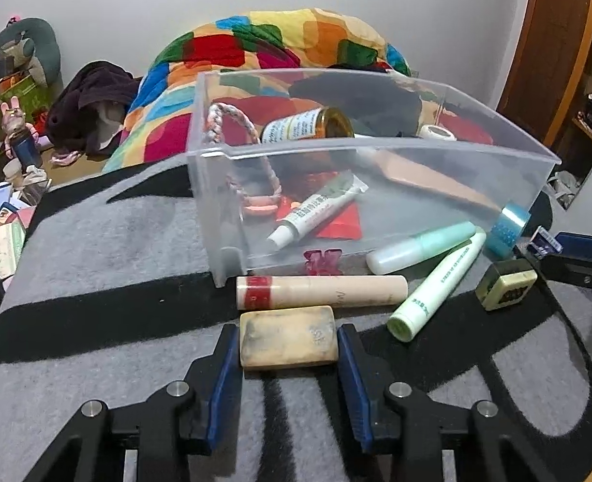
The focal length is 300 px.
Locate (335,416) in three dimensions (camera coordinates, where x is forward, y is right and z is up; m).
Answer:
(0.105, 0.016, -0.071)

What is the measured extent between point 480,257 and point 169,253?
0.20 m

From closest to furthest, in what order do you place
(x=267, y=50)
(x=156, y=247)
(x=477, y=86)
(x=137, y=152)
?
1. (x=156, y=247)
2. (x=137, y=152)
3. (x=267, y=50)
4. (x=477, y=86)

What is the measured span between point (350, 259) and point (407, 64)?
1052mm

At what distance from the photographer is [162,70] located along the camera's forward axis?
60.7 cm

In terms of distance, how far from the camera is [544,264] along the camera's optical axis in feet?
0.53

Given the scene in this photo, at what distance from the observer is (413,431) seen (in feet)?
0.18

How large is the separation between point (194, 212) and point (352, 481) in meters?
0.18

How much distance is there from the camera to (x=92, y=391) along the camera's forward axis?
0.10m

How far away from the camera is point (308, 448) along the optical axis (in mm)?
94

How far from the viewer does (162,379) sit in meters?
0.11

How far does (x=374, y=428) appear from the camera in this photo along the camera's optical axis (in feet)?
0.20

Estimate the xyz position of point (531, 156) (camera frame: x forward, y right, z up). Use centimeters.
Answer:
(14.6, 15.6, 5.8)

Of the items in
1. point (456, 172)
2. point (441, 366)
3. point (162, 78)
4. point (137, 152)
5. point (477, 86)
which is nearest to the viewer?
point (441, 366)

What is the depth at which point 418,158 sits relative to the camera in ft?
0.42

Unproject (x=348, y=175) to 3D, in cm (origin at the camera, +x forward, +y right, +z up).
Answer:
(12.7, 2.3, 2.9)

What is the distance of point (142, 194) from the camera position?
0.627ft

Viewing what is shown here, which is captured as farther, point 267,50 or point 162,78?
point 267,50

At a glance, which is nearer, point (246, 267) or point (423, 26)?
point (246, 267)

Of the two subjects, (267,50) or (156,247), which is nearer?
(156,247)

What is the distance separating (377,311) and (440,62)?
223.9cm

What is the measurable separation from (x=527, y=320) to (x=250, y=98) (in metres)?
0.27

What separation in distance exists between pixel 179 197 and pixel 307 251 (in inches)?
4.21
